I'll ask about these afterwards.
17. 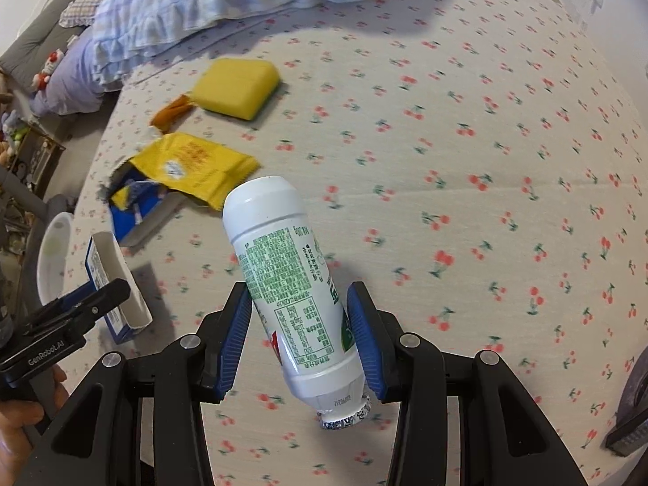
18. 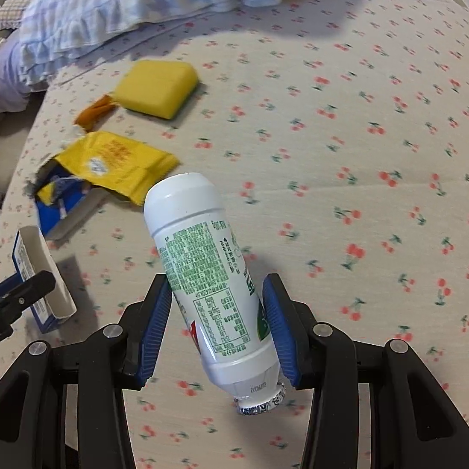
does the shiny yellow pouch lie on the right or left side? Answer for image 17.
Left

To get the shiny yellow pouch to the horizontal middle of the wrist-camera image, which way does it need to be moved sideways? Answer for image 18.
Right

